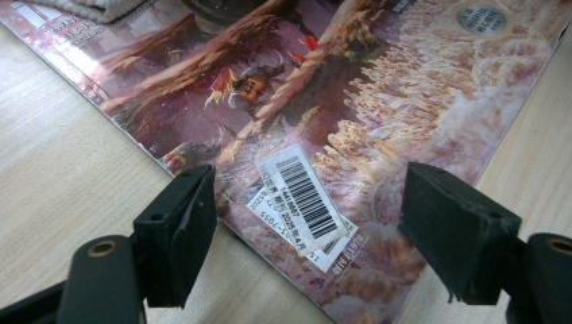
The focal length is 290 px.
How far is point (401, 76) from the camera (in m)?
0.137
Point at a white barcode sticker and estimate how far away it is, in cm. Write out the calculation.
Pixel: (304, 207)
Opposite edges: (275, 153), (324, 245)
Size in pixels = sqrt((324 - 275)**2 + (245 - 153)**2) = 104 px
Actual size ~ 4.0 cm
Distance = focal length * actual size / size in pixels = 290 * 4.0 / 104 = 11.2 cm
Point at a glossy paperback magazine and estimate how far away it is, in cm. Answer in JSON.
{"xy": [306, 93], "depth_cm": 13.1}
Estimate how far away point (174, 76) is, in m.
0.136
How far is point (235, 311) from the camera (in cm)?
9.7
